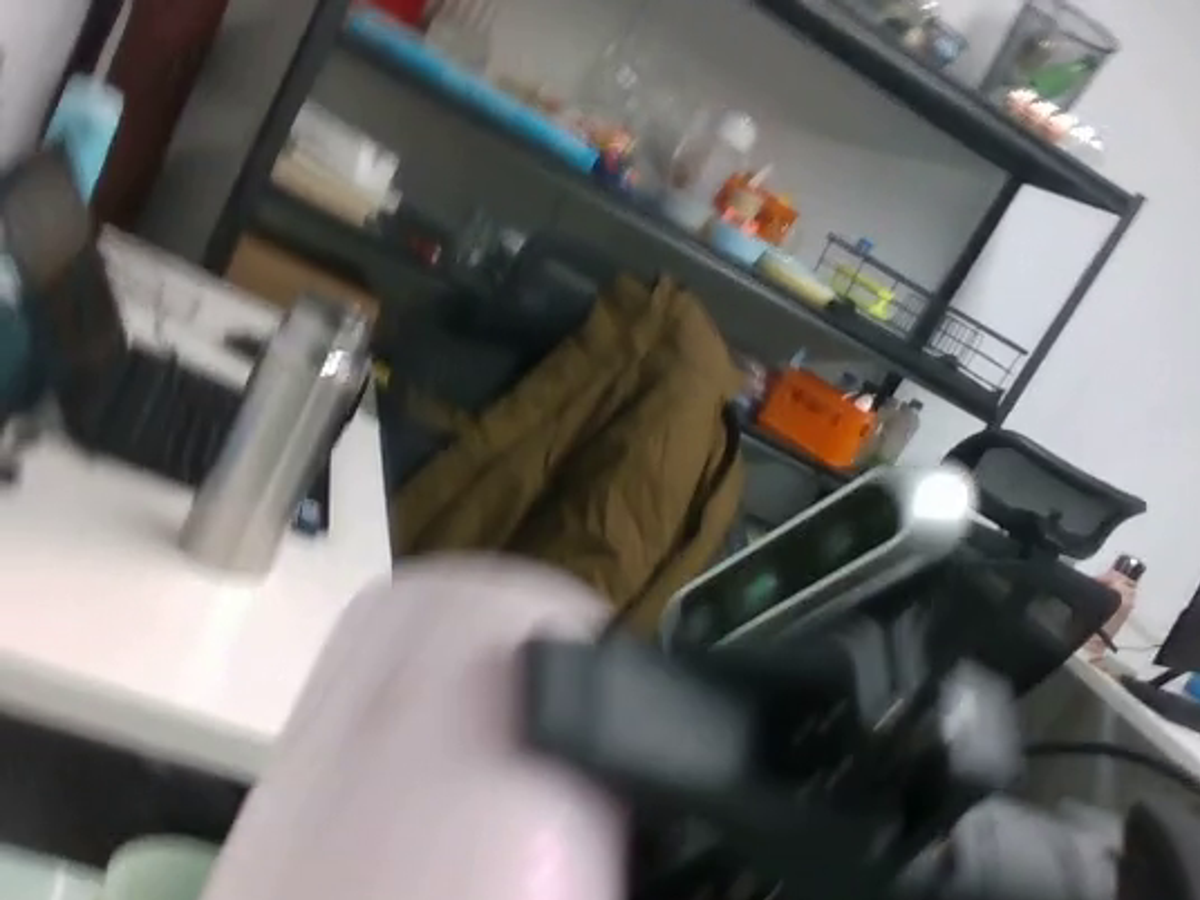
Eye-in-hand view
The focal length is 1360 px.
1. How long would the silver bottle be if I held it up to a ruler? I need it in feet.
0.8 feet
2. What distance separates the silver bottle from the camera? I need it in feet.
3.7 feet
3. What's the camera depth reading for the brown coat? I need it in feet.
6.0 feet
